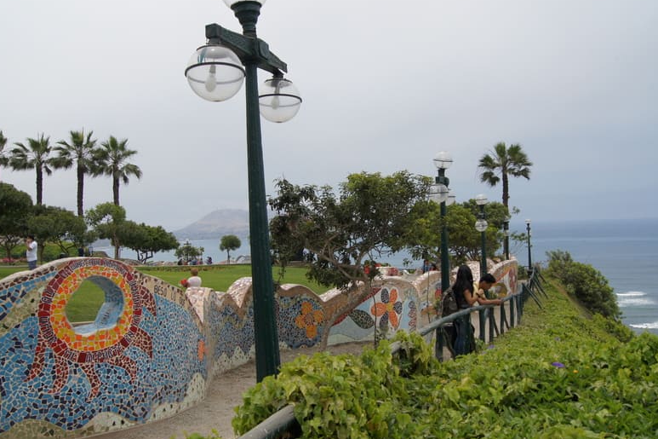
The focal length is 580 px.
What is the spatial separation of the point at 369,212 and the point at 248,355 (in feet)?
12.4

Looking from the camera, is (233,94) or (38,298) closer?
(233,94)

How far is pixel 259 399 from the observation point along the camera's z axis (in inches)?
108

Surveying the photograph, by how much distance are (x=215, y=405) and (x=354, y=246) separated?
16.4ft

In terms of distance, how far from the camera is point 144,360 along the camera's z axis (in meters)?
7.20

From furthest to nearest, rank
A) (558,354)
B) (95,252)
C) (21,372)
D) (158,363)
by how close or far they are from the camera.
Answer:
(95,252) > (158,363) > (21,372) > (558,354)

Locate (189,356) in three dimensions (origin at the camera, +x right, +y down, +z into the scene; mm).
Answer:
(-1959, 1929, 8221)

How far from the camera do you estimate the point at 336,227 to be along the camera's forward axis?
1215 cm

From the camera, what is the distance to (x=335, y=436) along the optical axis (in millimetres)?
2726

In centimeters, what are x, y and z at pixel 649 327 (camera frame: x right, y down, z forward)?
(2729, 919, 4840)

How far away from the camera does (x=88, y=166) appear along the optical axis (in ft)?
136

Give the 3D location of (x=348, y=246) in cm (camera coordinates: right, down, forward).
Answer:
(43, 59, 1250)

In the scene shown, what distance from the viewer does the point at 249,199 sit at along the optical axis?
14.9 ft

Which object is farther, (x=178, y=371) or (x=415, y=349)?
(x=178, y=371)

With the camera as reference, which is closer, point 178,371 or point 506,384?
point 506,384

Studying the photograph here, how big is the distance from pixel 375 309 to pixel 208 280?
12.4m

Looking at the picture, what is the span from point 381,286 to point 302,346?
271 centimetres

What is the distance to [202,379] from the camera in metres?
8.71

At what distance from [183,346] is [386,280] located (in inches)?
297

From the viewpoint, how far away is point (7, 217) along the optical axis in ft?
99.6

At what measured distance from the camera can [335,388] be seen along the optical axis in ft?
9.31

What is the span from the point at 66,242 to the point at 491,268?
127 ft

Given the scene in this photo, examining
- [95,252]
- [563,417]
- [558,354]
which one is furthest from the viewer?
[95,252]
